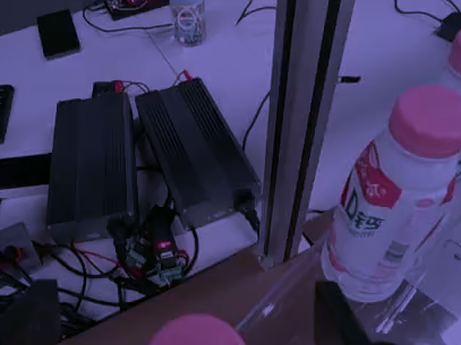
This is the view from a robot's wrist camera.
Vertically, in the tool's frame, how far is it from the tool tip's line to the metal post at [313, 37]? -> up by 105 millimeters
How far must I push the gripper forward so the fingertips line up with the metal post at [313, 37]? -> about 160 millimeters
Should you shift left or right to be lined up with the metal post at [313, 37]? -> right
